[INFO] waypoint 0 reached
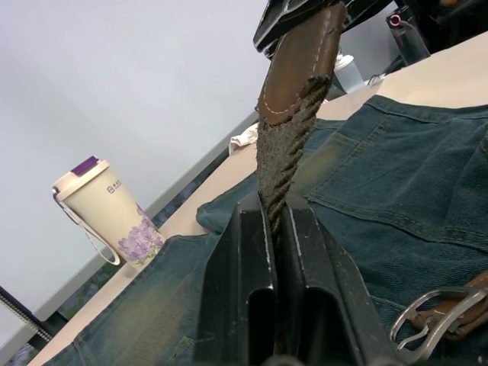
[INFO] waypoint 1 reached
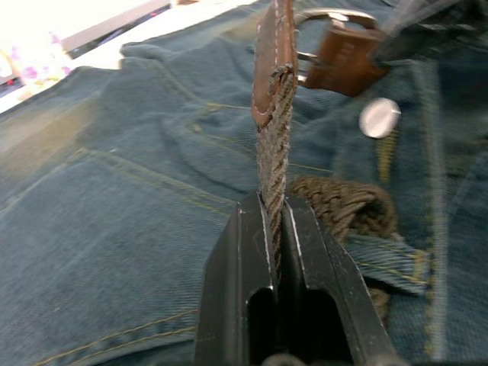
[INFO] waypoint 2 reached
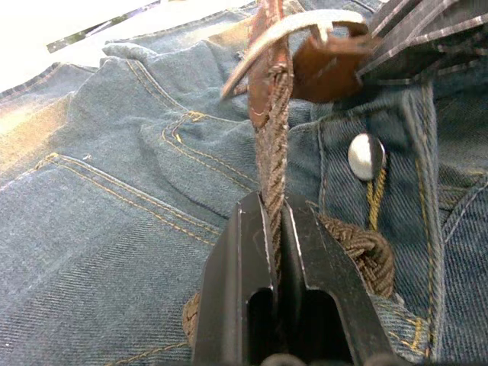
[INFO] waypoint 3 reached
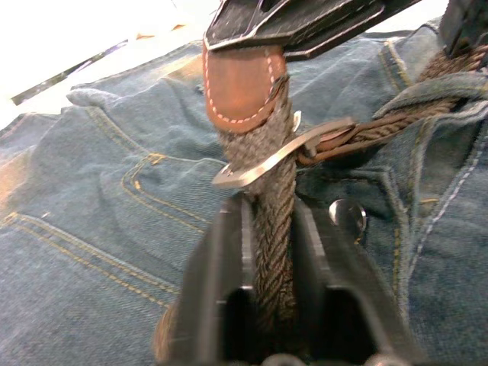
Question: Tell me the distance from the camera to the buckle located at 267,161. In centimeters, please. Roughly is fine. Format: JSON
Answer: {"value_cm": 8}

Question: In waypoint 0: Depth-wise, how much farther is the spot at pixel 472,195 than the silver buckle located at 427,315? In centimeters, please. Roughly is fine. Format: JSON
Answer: {"value_cm": 5}

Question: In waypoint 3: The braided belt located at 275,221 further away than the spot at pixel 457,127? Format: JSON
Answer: {"value": false}

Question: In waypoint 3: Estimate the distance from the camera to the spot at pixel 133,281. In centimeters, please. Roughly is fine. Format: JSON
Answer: {"value_cm": 13}

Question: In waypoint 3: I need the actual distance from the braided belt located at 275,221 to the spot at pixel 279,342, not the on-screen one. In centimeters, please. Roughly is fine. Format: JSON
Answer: {"value_cm": 3}

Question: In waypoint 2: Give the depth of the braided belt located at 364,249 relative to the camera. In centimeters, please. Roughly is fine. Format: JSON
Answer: {"value_cm": 10}

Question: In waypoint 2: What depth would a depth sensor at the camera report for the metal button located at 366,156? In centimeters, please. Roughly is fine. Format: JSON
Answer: {"value_cm": 11}

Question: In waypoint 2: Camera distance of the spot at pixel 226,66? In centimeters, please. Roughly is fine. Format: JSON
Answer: {"value_cm": 27}

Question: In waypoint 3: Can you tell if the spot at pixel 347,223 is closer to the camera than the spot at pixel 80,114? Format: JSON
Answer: {"value": true}

